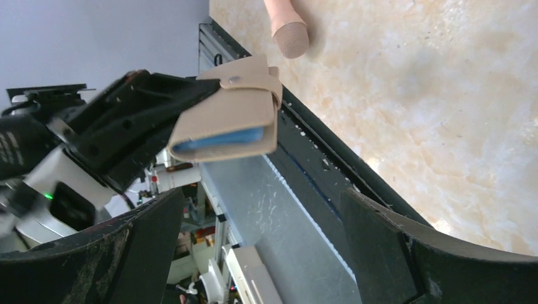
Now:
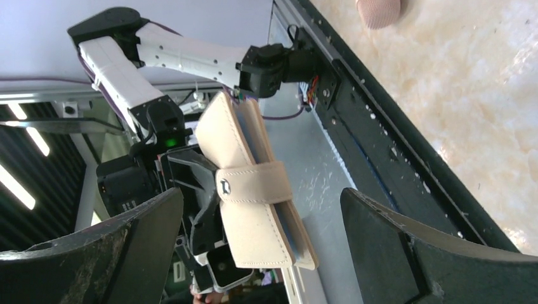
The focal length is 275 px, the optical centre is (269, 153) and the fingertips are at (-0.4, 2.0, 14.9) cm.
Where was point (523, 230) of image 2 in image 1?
[430, 208]
